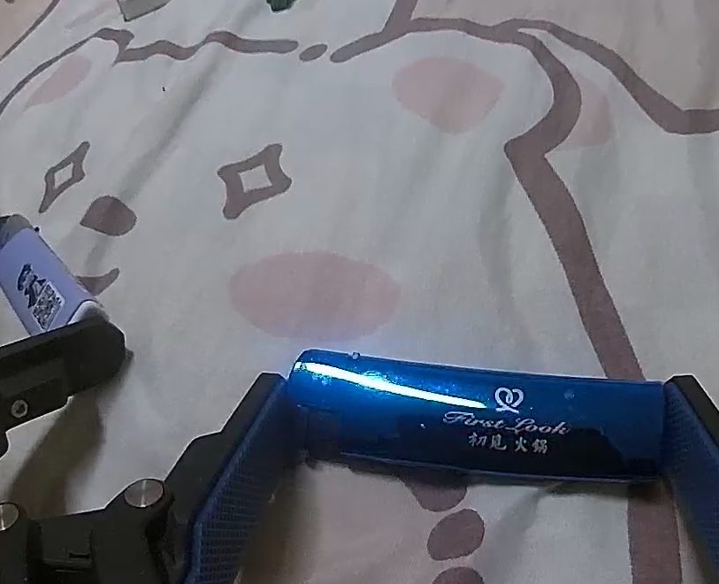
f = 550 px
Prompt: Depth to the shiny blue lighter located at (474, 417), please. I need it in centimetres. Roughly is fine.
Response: Approx. 11 centimetres

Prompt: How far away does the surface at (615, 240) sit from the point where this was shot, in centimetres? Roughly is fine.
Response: Approx. 14 centimetres

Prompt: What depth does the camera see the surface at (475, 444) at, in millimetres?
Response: Approx. 107 millimetres

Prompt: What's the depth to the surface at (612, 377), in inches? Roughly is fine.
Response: Approx. 5 inches

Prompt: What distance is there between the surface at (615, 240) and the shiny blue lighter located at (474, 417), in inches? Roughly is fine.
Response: Approx. 3 inches

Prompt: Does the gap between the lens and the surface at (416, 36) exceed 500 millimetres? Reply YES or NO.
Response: NO

